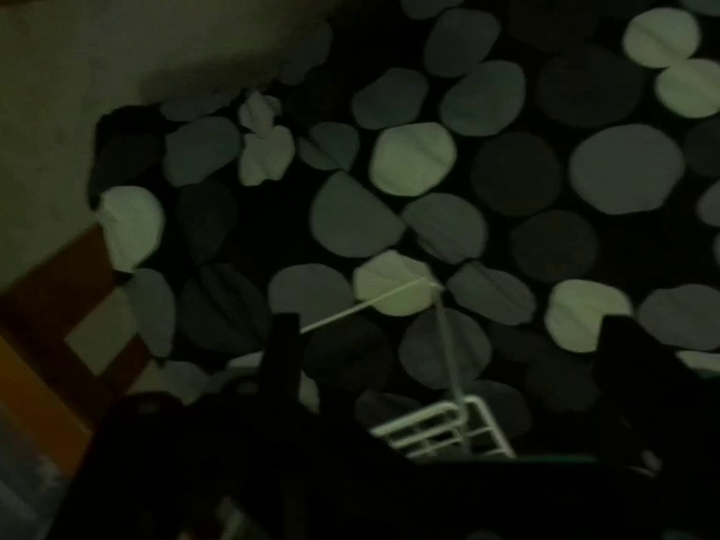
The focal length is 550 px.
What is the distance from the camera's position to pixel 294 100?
66.7cm

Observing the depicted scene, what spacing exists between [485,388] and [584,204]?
0.223 meters

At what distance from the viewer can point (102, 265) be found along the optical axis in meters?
0.645

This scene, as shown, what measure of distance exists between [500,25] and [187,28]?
0.887m

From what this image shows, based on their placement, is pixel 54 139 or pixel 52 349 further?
pixel 54 139

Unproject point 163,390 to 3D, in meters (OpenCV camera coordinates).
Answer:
(-0.246, 0.150, 0.678)

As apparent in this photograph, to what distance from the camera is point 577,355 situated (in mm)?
572

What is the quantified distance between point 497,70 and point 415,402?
0.354 metres

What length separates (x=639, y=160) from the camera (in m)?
0.486

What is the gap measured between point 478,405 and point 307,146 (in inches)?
13.34

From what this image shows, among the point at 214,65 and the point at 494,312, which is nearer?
the point at 494,312

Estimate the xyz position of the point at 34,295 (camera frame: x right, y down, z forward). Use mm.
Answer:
(-332, 26, 549)

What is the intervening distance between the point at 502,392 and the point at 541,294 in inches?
5.02

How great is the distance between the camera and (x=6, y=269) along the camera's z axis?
5.247 ft

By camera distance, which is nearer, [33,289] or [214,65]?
[33,289]

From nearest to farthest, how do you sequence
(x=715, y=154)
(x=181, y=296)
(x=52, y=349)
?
(x=715, y=154)
(x=52, y=349)
(x=181, y=296)

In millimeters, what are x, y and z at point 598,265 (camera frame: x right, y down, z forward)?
(225, -4, 528)

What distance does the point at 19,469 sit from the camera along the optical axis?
59.03 inches

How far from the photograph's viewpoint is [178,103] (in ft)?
2.590

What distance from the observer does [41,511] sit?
149.3 centimetres

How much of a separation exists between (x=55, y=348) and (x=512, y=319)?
0.462 metres

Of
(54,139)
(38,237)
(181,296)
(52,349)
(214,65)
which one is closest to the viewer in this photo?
(52,349)

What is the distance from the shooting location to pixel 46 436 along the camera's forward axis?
0.548m
